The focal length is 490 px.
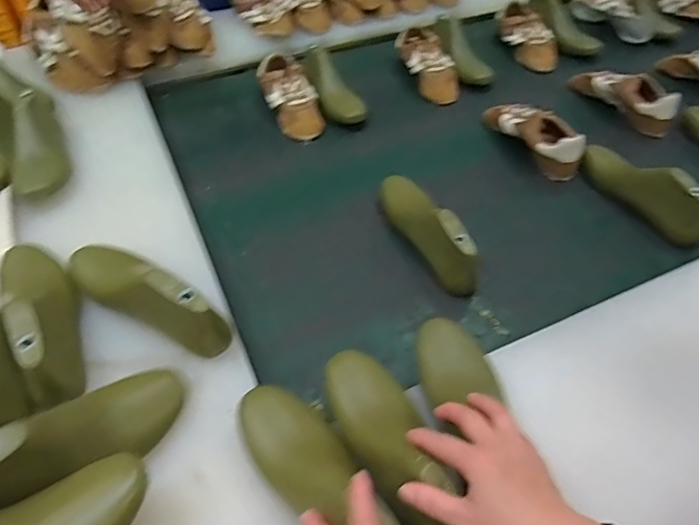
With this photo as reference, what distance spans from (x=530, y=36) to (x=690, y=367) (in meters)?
0.876

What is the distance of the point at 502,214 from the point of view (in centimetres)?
75.6

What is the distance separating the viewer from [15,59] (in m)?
1.001

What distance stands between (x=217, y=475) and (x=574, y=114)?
98.9 cm

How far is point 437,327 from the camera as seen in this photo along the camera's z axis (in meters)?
0.523

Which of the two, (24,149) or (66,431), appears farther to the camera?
(24,149)

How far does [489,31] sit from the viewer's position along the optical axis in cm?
118.0

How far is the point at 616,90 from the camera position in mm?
962

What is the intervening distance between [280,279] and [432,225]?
22.3cm

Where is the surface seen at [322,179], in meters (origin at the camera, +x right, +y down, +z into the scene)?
(-0.044, -0.138, 0.826)

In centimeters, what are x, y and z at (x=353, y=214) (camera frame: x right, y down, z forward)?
(0.5, -7.3, 75.0)

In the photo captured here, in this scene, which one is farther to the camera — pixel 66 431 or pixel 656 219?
pixel 656 219

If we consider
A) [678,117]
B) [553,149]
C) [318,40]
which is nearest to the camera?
[553,149]

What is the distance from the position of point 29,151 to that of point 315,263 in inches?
18.66

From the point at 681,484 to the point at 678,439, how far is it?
4.5 centimetres

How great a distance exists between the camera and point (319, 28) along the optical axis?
1.159 m

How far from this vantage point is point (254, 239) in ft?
2.410

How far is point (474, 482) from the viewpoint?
364mm

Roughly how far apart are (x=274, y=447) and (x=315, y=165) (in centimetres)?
52.3

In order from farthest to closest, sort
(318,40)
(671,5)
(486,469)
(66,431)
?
(671,5) → (318,40) → (66,431) → (486,469)

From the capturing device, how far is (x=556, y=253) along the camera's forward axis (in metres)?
0.710

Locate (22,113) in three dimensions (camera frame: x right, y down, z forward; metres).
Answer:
(-0.501, -0.228, 0.757)

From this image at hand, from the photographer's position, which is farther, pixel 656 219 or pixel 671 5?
pixel 671 5
